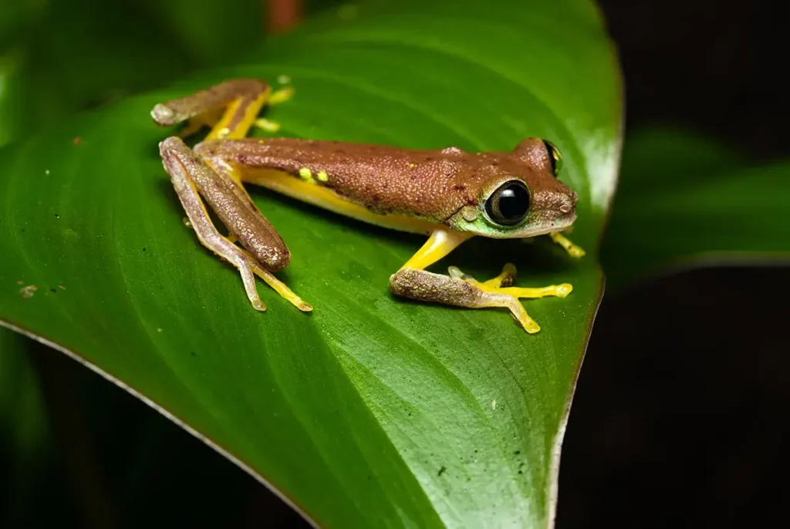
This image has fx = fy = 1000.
Judging by the image, how wide do you think the frog located at <362, 194> is, in centimetres? Just the number.
1.8
Guess the length of the frog located at <362, 194>. In centimetres, please. Just the number.
4.3
